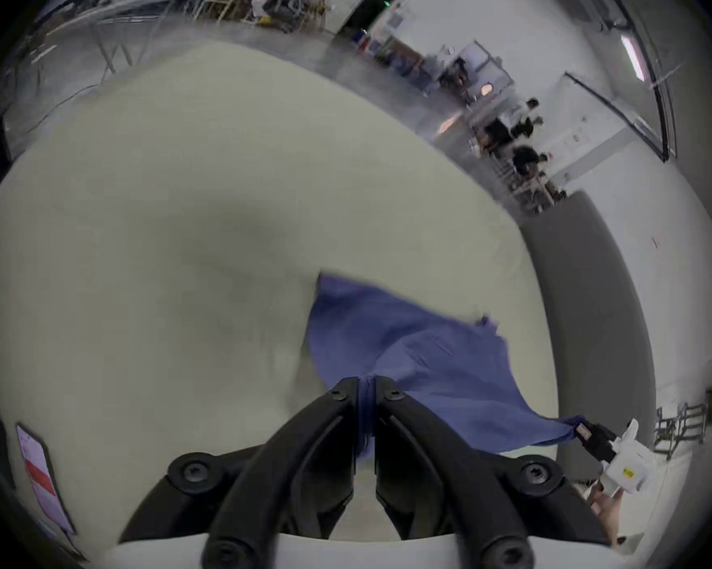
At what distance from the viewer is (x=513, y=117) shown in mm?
2837

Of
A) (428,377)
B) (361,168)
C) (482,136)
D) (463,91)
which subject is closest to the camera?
(428,377)

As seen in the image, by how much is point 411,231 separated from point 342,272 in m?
0.23

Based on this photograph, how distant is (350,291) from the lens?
35.9 cm

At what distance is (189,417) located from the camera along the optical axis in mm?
188

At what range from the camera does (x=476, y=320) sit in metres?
0.53

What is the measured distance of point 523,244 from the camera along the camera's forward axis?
1085 millimetres

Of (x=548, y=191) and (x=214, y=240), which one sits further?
(x=548, y=191)

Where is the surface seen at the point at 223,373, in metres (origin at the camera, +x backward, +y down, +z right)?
(-0.229, 0.105, -0.155)

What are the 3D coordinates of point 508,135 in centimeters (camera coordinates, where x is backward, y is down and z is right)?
(-332.6, -298.1, 303.5)

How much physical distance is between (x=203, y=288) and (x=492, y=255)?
2.776 ft

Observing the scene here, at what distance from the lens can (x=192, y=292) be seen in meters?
0.24

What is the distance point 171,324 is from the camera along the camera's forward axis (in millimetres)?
215

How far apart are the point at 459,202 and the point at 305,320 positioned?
719mm

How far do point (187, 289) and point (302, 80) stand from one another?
0.79 meters

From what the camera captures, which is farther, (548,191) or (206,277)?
(548,191)

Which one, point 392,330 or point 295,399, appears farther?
point 392,330

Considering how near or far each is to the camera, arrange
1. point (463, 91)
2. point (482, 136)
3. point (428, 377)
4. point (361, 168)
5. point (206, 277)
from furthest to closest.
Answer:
point (463, 91) > point (482, 136) > point (361, 168) > point (428, 377) > point (206, 277)

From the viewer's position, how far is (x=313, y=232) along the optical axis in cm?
37.1

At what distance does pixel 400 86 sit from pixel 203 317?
506.2cm

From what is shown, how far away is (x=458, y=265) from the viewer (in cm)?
57.2

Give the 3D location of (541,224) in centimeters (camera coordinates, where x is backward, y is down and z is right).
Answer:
(-103.3, -34.4, 108.0)

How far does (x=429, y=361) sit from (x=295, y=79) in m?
0.91
